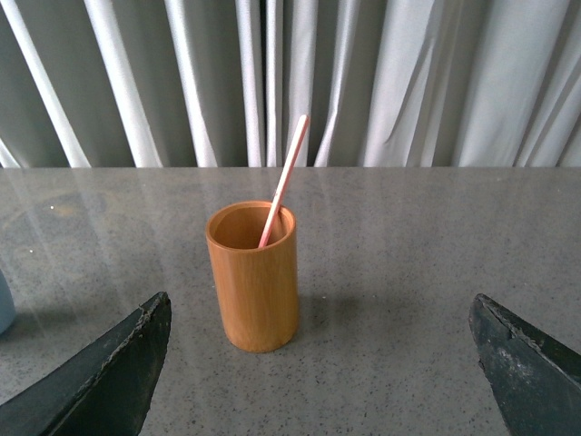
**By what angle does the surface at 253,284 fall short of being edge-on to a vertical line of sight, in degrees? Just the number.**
0

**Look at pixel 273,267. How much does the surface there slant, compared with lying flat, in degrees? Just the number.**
89

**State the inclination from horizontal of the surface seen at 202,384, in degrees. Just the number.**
0

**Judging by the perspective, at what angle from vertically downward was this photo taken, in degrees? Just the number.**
57

